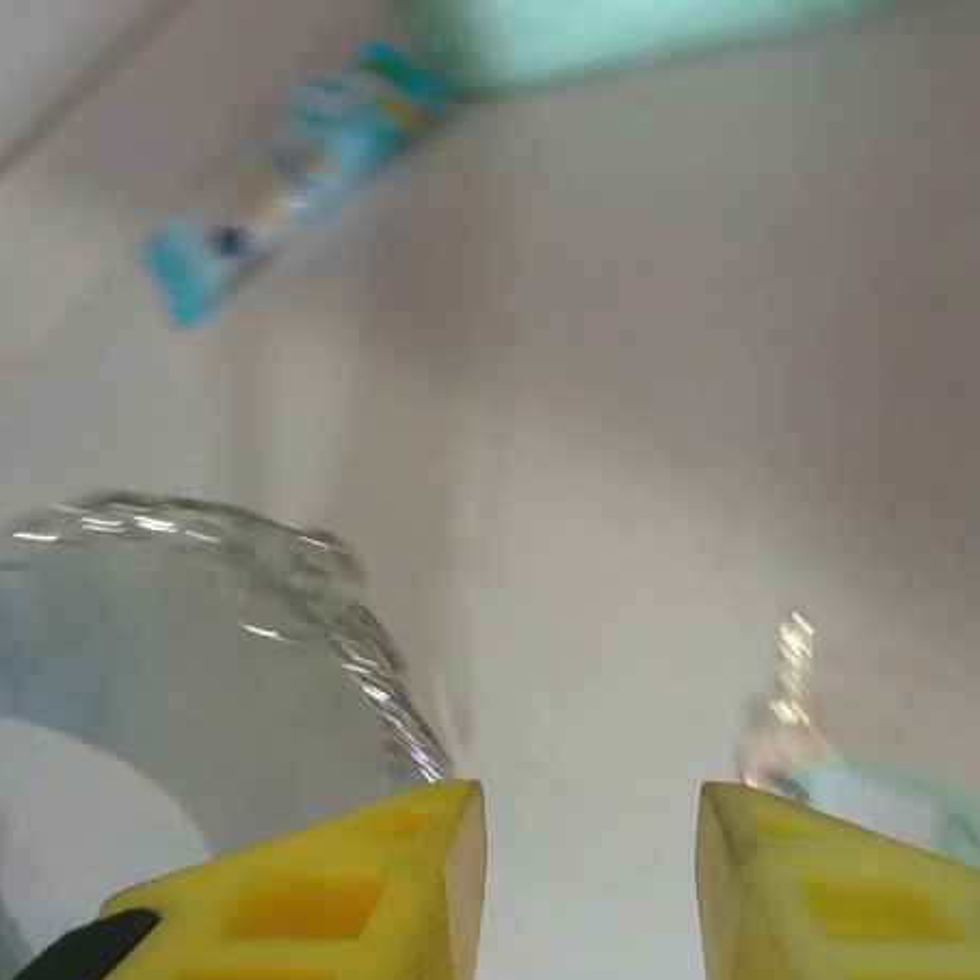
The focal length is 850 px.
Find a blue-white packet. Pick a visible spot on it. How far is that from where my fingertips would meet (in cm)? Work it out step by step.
Where the fingertips would meet: at (592, 823), depth ≈ 9.4 cm
Blue-white packet: at (364, 113), depth ≈ 42.0 cm
Ahead = object depth - fingertip depth = 42.0 - 9.4 = 32.6 cm
Right of the fingertips ≈ -10.8 cm
Down from the fingertips ≈ -23.5 cm
Total distance = √(ahead² + right² + down²) = √(32.6² + (-10.8)² + (-23.5)²) = 41.6 cm
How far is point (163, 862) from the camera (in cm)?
27.9
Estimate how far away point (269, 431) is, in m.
0.361
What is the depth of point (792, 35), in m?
0.372
